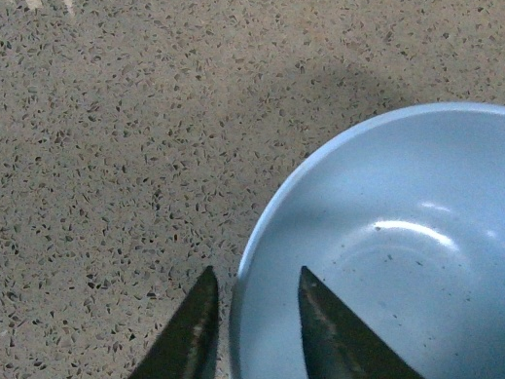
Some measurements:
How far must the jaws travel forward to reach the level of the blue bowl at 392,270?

0.038 metres

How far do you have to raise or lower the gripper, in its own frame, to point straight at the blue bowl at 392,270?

Down: 0.030 metres

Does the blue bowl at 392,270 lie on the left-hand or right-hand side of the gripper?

Right

